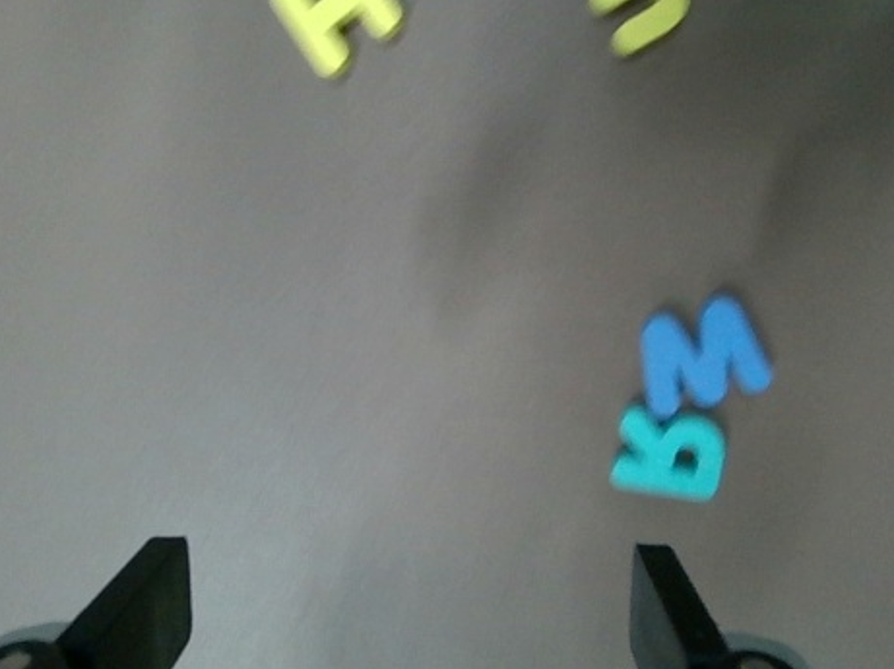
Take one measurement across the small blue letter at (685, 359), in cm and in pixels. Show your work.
Actual span: about 3.6 cm
Opposite edges: (645, 372), (756, 338)
Span in pixels = sqrt((756 - 645)^2 + (372 - 338)^2) = 116 px
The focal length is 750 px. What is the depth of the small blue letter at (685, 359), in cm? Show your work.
Depth = focal length * actual span / span in pixels = 750 * 3.6 / 116 = 23.3 cm
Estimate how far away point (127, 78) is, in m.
0.245
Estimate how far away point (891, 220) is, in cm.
23.0
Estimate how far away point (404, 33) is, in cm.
23.5
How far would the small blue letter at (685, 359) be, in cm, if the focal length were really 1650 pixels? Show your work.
Depth = focal length * actual span / span in pixels = 1650 * 3.6 / 116 = 51.2 cm
